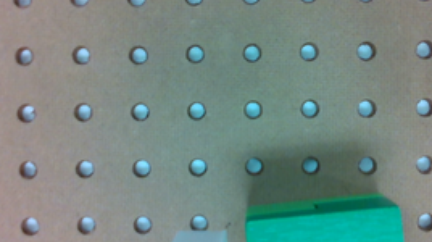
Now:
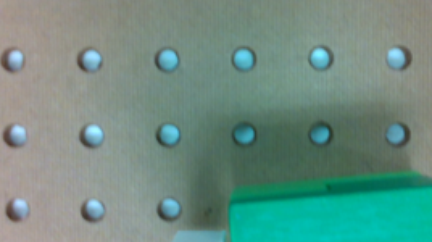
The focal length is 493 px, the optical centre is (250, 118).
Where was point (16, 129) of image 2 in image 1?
[85, 164]
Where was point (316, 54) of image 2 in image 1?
[306, 105]
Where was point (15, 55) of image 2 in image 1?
[84, 109]
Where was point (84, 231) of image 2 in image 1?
[136, 241]
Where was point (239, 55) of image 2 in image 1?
[249, 107]
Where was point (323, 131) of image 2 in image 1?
[312, 163]
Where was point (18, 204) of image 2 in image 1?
[86, 220]
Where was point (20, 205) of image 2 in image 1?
[87, 222]
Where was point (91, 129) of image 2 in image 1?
[140, 163]
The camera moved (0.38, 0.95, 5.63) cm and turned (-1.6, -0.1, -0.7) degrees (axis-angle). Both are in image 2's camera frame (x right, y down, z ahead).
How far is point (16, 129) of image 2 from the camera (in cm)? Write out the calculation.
Match in image 1: (85, 164)
Lens distortion: small
With the camera's turn undone = (85, 164) rotated by (1.6, 0.1, 0.7) degrees = (86, 148)
Disparity in x = 86 − 16 = 70 px
Pixels from centre = 86 − 250 = -164 px
Depth = (focal length × move right − pixels from centre × move ahead) ÷ disparity = (493 × 0.38 − (-164) × 5.63) ÷ 70 = (187.34 − (-923.32)) ÷ 70 = 1110.66 ÷ 70 = 15.9 cm
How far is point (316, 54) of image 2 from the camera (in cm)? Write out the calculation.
Match in image 1: (306, 105)
Lens distortion: small
With the camera's turn undone = (306, 105) rotated by (1.6, 0.1, 0.7) degrees = (307, 92)
Disparity in y = 92 − 54 = 38 px
Pixels from centre = 92 − 118 = -26 px
Depth = (focal length × move down − pixels from centre × move ahead) ÷ disparity = (493 × 0.95 − (-26) × 5.63) ÷ 38 = (468.35 − (-146.38)) ÷ 38 = 614.73 ÷ 38 = 16.2 cm
